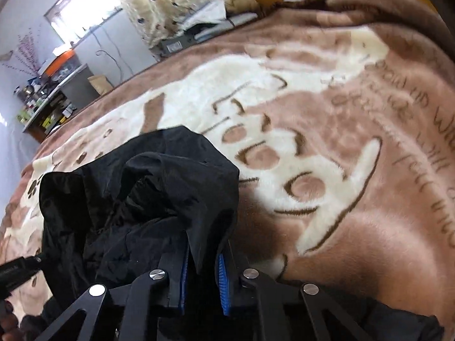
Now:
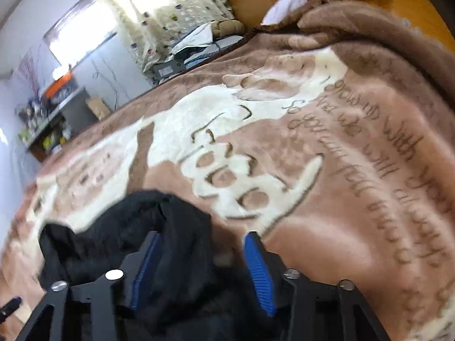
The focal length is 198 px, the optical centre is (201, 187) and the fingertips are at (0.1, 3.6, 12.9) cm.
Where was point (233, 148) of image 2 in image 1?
[270, 121]
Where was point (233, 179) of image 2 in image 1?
[276, 159]
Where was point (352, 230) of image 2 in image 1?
[419, 233]
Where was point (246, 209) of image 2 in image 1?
[299, 200]
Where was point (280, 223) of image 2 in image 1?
[344, 221]
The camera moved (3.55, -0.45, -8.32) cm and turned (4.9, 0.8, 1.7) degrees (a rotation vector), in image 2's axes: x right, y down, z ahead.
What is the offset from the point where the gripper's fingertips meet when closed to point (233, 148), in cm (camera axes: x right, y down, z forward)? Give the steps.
Same point in image 1: (270, 121)
Lens distortion: too large to triangulate
Estimated depth ≈ 35.1 cm
Right of the camera = (x − centre x) × depth ÷ focal length = (233 − 201) × 35.1 ÷ 198 = 5.7 cm
Down from the camera = (y − centre y) × depth ÷ focal length = (148 − 187) × 35.1 ÷ 198 = -6.9 cm
From the fingertips = (right, down, depth) − fingertips = (5.7, -6.9, 35.1) − (0.1, 3.6, 12.9) = (5.6, -10.5, 22.2) cm
If I closed now, would that point be between the fingertips? no
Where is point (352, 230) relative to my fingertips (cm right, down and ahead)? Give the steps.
Same point in image 1: (419, 233)
Lens distortion: too large to triangulate
Estimated depth ≈ 17.5 cm
Right of the camera ≈ 17.4 cm
Down from the camera ≈ 5.0 cm
From the fingertips = (right, down, depth) − fingertips = (17.4, 5.0, 17.5) − (0.1, 3.6, 12.9) = (17.3, 1.4, 4.6) cm
If I closed now, would that point be between the fingertips? no
